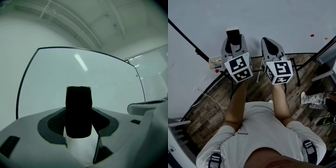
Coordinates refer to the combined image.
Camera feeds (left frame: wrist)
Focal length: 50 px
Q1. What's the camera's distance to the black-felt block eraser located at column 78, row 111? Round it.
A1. approx. 0.08 m

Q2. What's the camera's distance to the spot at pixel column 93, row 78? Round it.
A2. approx. 0.28 m

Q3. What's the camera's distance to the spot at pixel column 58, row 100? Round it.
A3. approx. 0.19 m

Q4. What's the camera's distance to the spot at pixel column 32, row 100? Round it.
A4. approx. 0.15 m

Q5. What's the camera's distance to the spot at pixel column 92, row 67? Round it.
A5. approx. 0.30 m

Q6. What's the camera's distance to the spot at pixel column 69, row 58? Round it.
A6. approx. 0.28 m

